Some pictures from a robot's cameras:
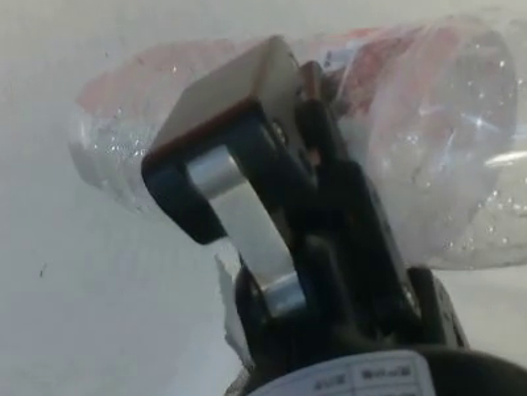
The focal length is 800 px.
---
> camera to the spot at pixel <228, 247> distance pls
70 cm
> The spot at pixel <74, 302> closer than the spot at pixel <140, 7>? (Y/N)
N
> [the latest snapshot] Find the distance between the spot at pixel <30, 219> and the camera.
66 cm
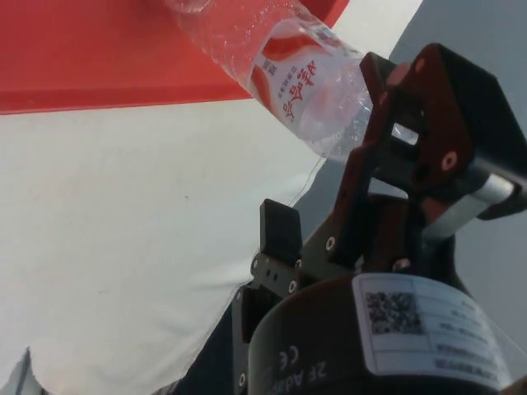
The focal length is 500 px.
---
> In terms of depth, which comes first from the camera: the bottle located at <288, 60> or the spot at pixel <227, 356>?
the bottle located at <288, 60>
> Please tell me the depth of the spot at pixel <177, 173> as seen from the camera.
55 cm
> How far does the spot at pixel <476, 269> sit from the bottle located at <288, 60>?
94 cm
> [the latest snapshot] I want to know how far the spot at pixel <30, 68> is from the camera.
34 cm
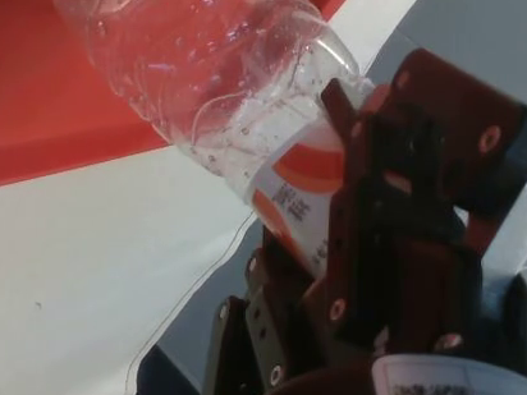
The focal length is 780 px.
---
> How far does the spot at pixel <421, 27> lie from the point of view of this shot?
114 cm
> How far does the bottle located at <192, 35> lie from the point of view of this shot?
24 cm
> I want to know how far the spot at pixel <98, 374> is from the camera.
75 cm
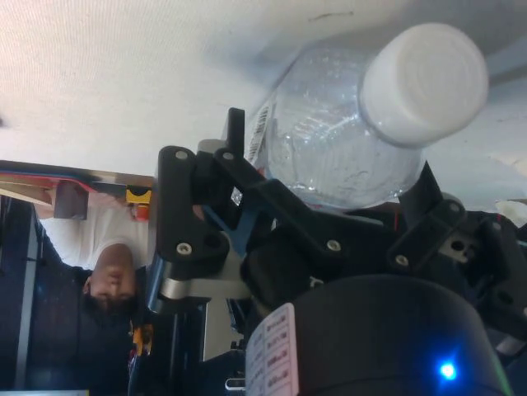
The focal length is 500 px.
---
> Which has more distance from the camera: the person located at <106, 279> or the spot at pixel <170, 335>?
the spot at pixel <170, 335>
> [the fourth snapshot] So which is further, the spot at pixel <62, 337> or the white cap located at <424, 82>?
the spot at pixel <62, 337>
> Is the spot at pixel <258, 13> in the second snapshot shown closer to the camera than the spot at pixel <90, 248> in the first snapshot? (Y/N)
Y
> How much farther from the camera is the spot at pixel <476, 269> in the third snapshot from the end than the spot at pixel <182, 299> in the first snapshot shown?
36 cm
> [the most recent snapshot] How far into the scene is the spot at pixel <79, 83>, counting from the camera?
28 cm
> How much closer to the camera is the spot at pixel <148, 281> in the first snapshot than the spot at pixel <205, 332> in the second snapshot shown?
31 cm
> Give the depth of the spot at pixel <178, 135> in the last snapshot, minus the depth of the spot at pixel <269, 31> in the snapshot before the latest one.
16 cm
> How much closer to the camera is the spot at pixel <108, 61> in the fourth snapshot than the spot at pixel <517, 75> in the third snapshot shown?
87 cm
